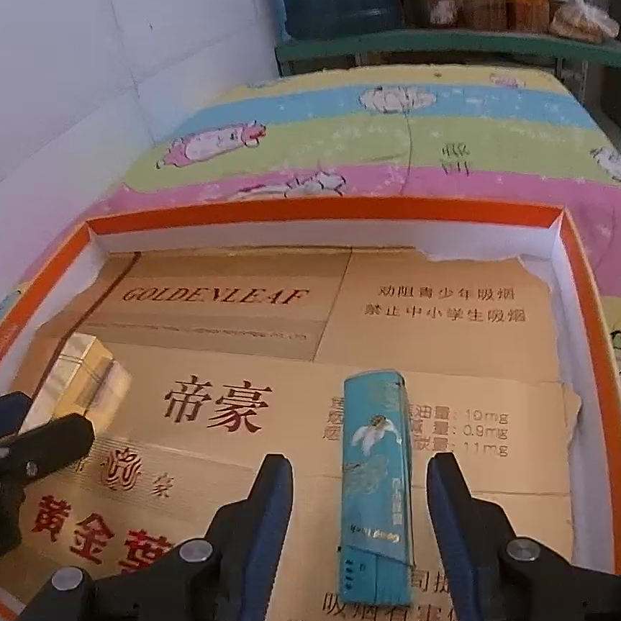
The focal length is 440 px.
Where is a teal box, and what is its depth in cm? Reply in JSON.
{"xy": [373, 574], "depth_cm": 11.7}
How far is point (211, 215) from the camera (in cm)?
23.6
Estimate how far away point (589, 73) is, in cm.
161.3
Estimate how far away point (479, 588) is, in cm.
7.0
